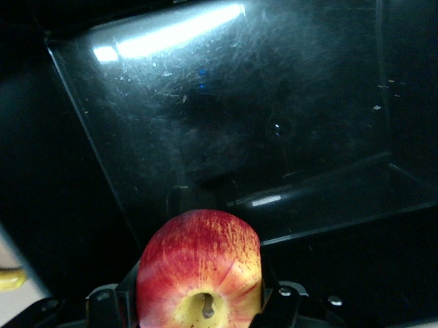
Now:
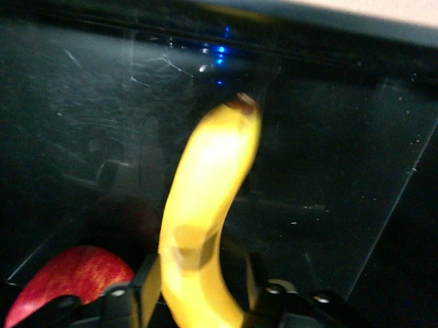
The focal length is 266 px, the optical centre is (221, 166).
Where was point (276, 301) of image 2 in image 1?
on the gripper
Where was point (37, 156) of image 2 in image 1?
[147, 136]
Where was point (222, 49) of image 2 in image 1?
out of view
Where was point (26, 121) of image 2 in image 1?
[131, 108]
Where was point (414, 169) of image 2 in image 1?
out of view
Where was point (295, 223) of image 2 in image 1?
[379, 107]
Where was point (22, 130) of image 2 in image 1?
[130, 117]
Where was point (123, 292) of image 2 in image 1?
on the gripper
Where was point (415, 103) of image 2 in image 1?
out of view
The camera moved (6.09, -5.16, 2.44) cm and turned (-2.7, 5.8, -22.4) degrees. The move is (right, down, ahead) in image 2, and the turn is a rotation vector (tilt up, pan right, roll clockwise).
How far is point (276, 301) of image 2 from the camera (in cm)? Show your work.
In image 1: it moves with the camera, so can't triangulate
Depth by eye ≈ 10.7 cm
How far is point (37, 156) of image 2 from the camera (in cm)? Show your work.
In image 1: (147, 136)
Lens distortion: small
Corrected for the turn = (147, 136) rotated by (2.7, -5.8, 22.4) degrees = (137, 90)
Parallax in x = 137 - 37 = 100 px
Pixels from centre = 137 - 221 = -84 px
Depth = (focal length * move right - pixels from centre * move ahead) / parallax = (266 * 6.09 - (-84) * 2.44) / 100 = (1619.94 - (-204.96)) / 100 = 1824.9 / 100 = 18.2 cm
